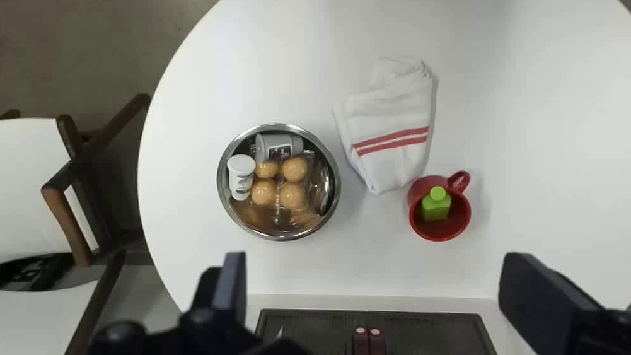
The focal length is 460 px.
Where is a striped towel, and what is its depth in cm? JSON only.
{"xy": [394, 115], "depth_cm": 73.4}
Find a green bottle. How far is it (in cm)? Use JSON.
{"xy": [435, 207], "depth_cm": 72.6}
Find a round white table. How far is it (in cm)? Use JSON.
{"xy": [561, 149], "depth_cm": 72.8}
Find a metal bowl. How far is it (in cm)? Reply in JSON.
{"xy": [279, 236], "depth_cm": 78.2}
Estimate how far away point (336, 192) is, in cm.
74.7
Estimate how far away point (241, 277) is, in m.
0.14
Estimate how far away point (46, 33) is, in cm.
155.9
